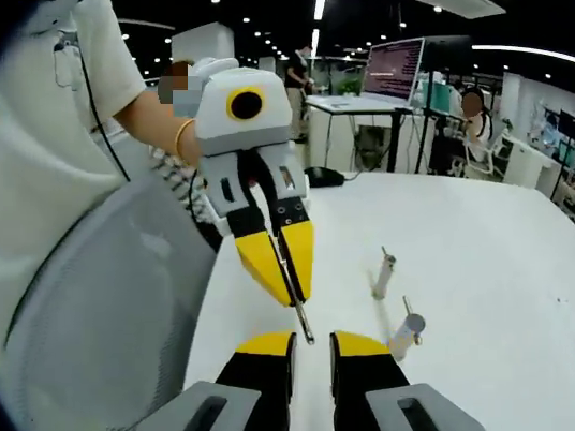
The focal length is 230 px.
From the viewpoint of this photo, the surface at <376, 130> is 230 centimetres away.
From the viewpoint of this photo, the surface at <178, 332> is 23 centimetres away.
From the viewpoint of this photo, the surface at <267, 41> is 424 centimetres away.
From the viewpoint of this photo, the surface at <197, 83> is 16 centimetres away.
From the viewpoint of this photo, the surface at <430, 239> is 33 centimetres away.
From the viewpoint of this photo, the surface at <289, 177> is 17 centimetres away.
